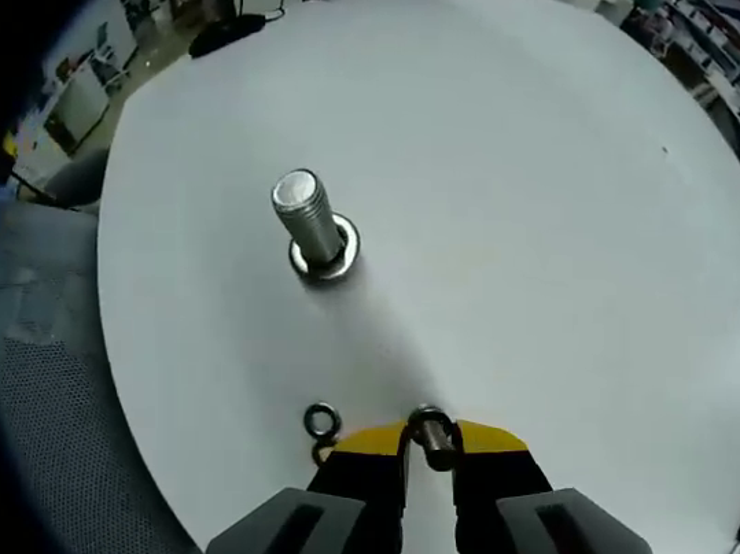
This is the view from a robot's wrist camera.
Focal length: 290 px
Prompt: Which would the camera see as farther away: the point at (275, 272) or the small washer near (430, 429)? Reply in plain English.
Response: Of the point at (275, 272) and the small washer near (430, 429), the camera is farther from the point at (275, 272).

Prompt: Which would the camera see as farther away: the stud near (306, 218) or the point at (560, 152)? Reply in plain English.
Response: Of the stud near (306, 218) and the point at (560, 152), the camera is farther from the point at (560, 152).

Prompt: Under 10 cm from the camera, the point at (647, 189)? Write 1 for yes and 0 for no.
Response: 0

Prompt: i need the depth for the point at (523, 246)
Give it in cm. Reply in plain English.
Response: The point at (523, 246) sits 16 cm from the camera.

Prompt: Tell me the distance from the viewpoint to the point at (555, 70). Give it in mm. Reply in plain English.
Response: In this image, the depth of the point at (555, 70) is roughly 228 mm.

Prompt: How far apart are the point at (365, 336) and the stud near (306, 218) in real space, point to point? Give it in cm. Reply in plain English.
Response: The point at (365, 336) and the stud near (306, 218) sit about 7 cm from each other.

